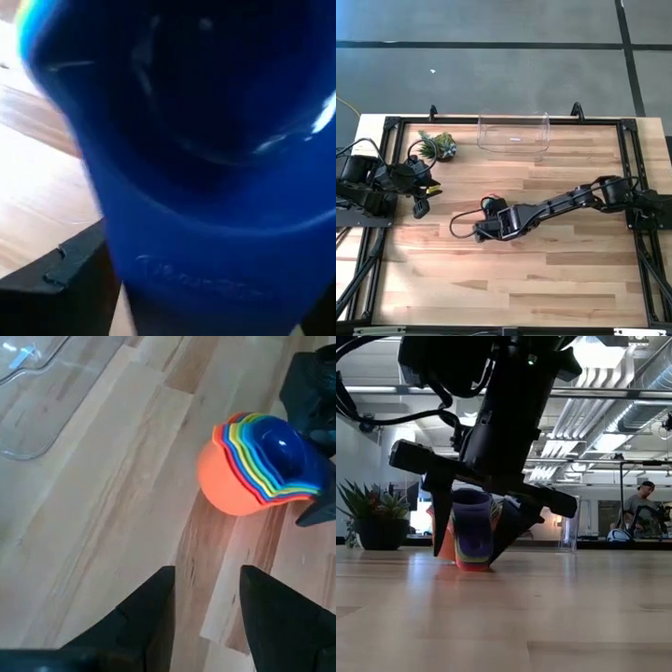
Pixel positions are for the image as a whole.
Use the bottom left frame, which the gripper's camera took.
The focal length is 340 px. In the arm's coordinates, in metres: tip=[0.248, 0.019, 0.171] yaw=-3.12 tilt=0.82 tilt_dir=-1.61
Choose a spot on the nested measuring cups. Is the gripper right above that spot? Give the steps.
Nested measuring cups: at (263, 465)
Going straight down, the gripper lands at: (182, 649)
Gap right in the image ≈ 0.057 m
Gap up in the image ≈ 0.122 m
Image right, in the arm's axes = (cos(yaw), sin(yaw)) = (cos(-3.12), sin(-3.12)) = (-1.000, -0.022)
Image up, in the arm's axes = (-sin(yaw), cos(yaw)) = (0.022, -1.000)
Move = gap right * image right + gap up * image up = 0.057 * (-1.000, -0.022) + 0.122 * (0.022, -1.000) = (-0.054, -0.123) m
Goal = tip + move = (0.248, 0.019) + (-0.054, -0.123) = (0.194, -0.104) m
Length of the move = sqrt((-0.054)^2 + (-0.123)^2) = 0.134 m
Lined up (within 0.02 m)? 0.134 >= 0.02, so no
